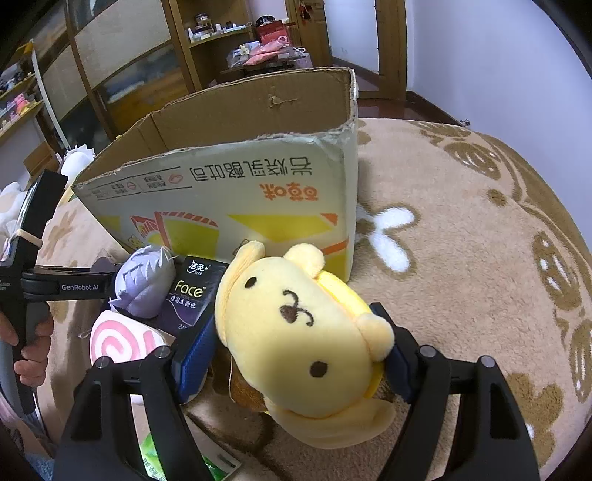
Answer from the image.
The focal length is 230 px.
[INFO] deeper object, the yellow dog plush @ (299, 344) vs the black tissue pack @ (192, 296): black tissue pack
[INFO] range to the pink swirl cushion @ (122, 342) (centimetres): 9.6
[INFO] depth of the open cardboard box @ (236, 192) (centimetres): 10.2
[INFO] far object the spot at (468, 334) vs the spot at (409, 158): spot at (409, 158)
[INFO] the spot at (234, 208) depth (from camera) (centimetres): 11.2
[INFO] camera depth of the spot at (124, 305) (centimetres): 12.2
